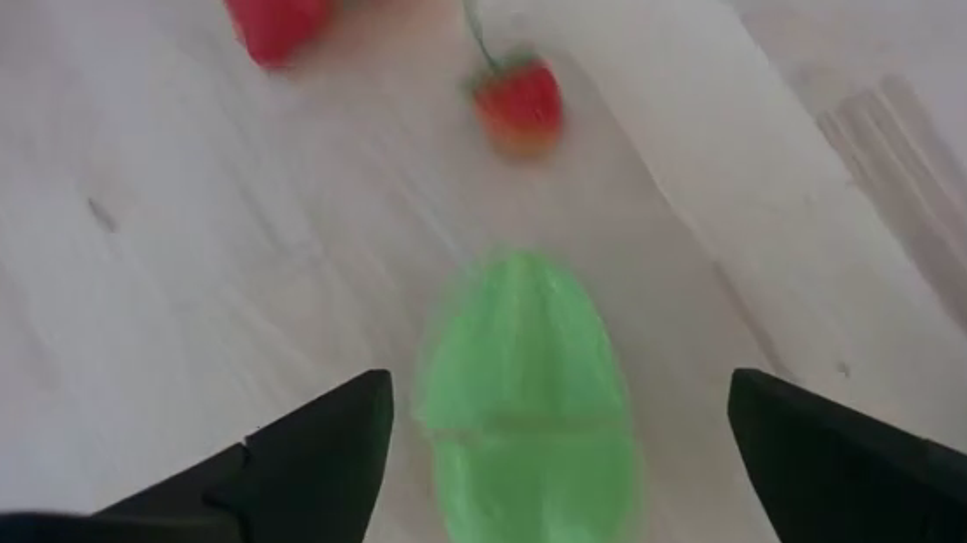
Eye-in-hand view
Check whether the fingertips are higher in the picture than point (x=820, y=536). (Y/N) Y
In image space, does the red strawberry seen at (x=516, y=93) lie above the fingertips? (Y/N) Y
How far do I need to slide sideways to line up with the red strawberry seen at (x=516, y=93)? 1.0 cm to the left
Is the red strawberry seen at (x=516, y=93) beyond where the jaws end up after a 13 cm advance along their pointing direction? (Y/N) N
